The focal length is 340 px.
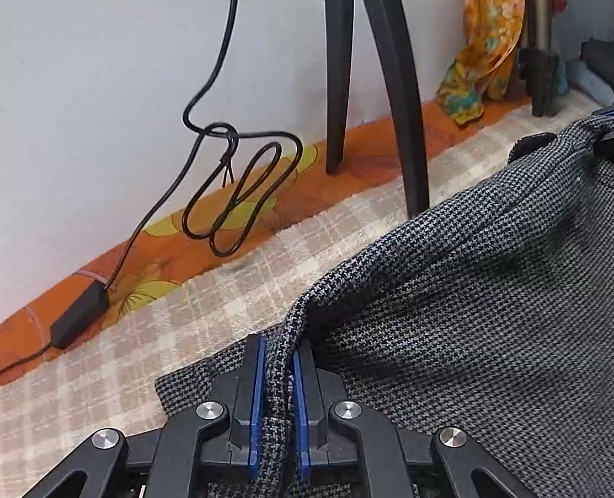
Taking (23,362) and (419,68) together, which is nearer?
(23,362)

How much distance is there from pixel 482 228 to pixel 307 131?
0.18 metres

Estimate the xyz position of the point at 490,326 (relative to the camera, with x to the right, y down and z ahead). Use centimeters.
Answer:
(7.5, 3.1, 12.2)

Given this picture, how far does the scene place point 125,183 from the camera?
0.23m

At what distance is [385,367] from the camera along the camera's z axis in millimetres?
121

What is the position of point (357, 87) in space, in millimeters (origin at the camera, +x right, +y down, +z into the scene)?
(46, -139, 268)

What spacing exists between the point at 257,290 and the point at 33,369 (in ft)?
0.68

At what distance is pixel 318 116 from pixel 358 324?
0.660 ft

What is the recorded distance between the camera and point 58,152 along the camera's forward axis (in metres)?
0.18

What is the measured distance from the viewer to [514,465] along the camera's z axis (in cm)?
8.4

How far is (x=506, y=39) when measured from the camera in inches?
8.83

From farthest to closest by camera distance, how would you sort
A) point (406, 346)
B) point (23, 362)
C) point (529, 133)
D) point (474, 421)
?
point (529, 133)
point (23, 362)
point (406, 346)
point (474, 421)

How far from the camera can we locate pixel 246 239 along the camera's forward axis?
0.23 m

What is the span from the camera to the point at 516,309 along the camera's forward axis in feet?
0.41

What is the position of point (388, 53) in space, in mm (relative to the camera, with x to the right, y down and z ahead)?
(43, -100, 150)

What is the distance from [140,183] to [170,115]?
0.06 m

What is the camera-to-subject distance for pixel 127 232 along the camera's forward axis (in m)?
0.26

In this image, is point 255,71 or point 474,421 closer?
point 474,421

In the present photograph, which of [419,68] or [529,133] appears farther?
[419,68]

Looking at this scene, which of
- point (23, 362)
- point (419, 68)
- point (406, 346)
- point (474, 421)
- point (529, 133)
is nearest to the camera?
point (474, 421)

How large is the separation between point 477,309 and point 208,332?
14.6 cm

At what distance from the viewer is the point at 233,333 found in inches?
7.39
